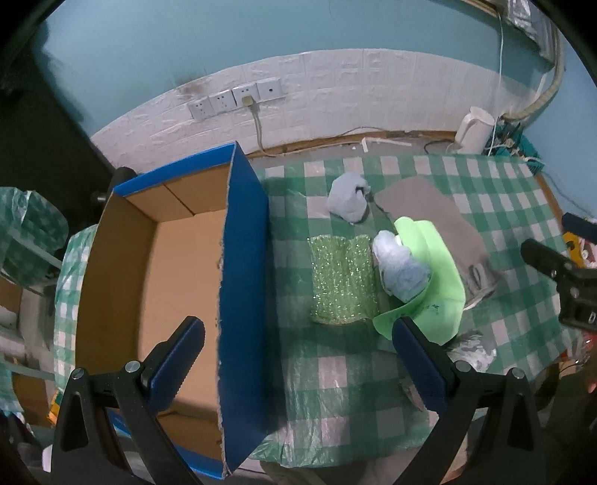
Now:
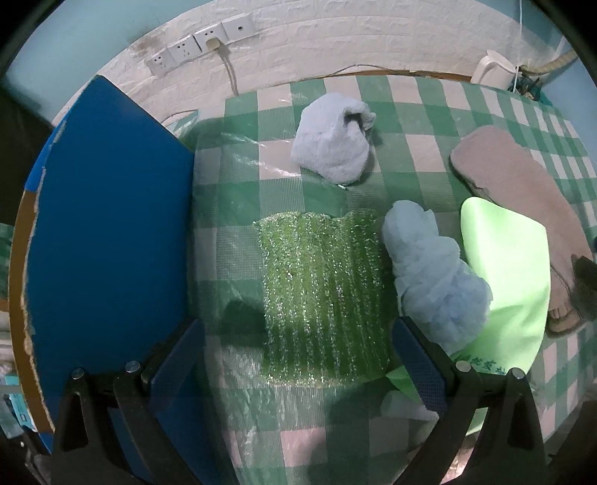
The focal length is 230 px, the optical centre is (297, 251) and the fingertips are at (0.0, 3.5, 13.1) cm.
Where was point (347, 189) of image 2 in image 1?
[355, 225]
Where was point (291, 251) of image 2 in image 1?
[327, 253]
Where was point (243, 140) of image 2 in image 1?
[297, 194]
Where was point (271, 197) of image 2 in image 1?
[314, 226]
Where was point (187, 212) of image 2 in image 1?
[267, 229]
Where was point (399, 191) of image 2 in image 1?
[382, 226]
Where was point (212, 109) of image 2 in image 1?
[275, 170]
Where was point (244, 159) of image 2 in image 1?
[299, 205]
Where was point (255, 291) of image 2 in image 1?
[307, 273]
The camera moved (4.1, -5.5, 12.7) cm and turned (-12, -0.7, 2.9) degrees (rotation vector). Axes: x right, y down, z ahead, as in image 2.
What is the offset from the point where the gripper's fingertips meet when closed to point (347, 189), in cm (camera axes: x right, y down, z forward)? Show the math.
Same point in image 1: (355, 225)
Lens distortion: too large to triangulate
Depth by eye ~ 15.2 cm
Right of the camera ~ 3.5 cm
Down from the camera ~ -4.3 cm
Offset = (right, down, depth) - fingertips = (3.5, -4.3, 15.2) - (0.0, 3.5, 13.1) = (3.5, -7.8, 2.1) cm
Between the fingers? no
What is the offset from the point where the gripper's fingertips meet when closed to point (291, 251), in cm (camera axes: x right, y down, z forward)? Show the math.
Same point in image 1: (327, 253)
Lens distortion: small
Corrected for the turn = (327, 253) rotated by (12, 0.7, -2.9) degrees = (329, 203)
Parallax in y = 203 - 251 = -48 px
Pixels from centre = 203 - 251 = -48 px
Depth = (focal length * move down - pixels from centre * move ahead) / parallax = (230 * (-5.5) - (-48) * 12.7) / (-48) = (-1265 - (-609.6)) / (-48) = -655.4 / (-48) = 13.7 cm
Right of the camera = (x - centre x) * depth / focal length = (291 - 297) * 13.7 / 230 = -0.4 cm
Down from the camera = (y - centre y) * depth / focal length = (251 - 251) * 13.7 / 230 = 0.0 cm
Offset = (right, down, depth) - fingertips = (-0.4, 0.0, 13.7) - (0.0, 3.5, 13.1) = (-0.4, -3.5, 0.6) cm
Between the fingers? no
